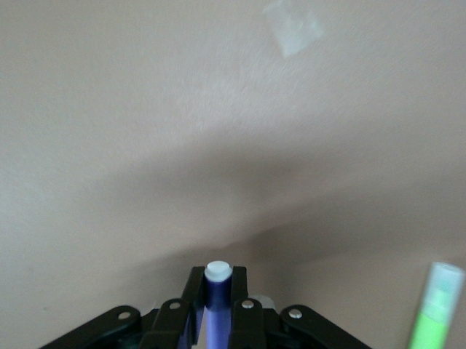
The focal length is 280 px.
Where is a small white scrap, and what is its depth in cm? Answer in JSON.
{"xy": [293, 23], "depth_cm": 15.8}
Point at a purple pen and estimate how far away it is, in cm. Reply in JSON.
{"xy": [217, 272], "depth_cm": 14.6}
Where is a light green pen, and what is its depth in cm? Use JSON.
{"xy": [444, 286], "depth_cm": 17.8}
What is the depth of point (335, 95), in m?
0.16
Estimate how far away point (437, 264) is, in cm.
18.0
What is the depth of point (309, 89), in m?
0.16
